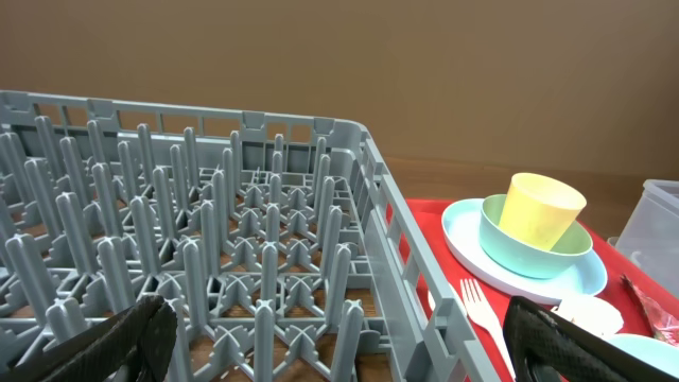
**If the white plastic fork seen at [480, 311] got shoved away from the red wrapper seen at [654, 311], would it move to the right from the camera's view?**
No.

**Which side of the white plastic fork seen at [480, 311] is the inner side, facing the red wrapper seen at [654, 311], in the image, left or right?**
Right.

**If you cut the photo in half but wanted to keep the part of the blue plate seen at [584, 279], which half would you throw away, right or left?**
Left.

